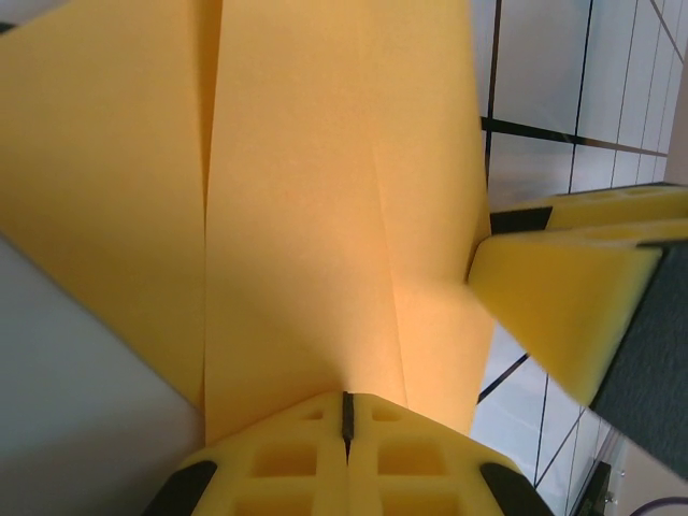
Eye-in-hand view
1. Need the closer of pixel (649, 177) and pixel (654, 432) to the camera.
pixel (654, 432)
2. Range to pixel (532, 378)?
213 mm
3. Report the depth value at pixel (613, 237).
93 mm
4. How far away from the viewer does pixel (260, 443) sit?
70 mm
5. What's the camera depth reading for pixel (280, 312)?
77 mm
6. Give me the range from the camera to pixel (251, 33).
63 mm
